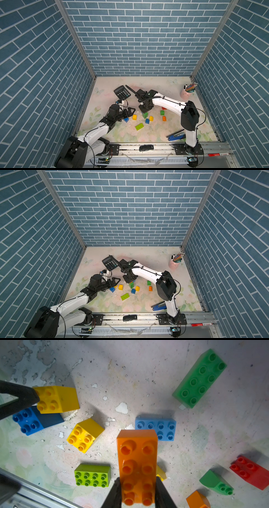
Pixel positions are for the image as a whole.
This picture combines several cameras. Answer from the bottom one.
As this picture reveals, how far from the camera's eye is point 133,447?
7.3 cm

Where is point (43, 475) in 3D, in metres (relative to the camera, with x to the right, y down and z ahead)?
(-0.204, 0.100, 0.208)

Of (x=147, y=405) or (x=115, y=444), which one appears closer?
(x=147, y=405)

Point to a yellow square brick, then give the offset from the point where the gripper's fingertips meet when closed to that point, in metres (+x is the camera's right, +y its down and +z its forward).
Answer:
[58,400], offset (-0.101, -0.083, 0.027)

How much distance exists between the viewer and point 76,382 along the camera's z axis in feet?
0.497

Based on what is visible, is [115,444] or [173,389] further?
[115,444]

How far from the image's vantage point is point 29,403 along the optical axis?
4.15 inches

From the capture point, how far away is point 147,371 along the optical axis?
0.143 meters

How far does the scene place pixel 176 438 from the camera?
172mm

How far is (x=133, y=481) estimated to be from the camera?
3.13 inches

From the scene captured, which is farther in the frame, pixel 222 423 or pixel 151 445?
pixel 222 423

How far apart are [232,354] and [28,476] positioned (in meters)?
0.432

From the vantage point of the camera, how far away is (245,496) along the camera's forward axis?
205 mm

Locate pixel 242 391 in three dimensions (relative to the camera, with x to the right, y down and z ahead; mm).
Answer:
(165, -52, 147)

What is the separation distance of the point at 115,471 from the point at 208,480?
183 millimetres

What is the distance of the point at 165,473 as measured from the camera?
0.626 ft

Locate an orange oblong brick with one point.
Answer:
(137,453)

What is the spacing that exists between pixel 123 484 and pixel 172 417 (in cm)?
12.6

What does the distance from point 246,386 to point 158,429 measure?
0.148 m
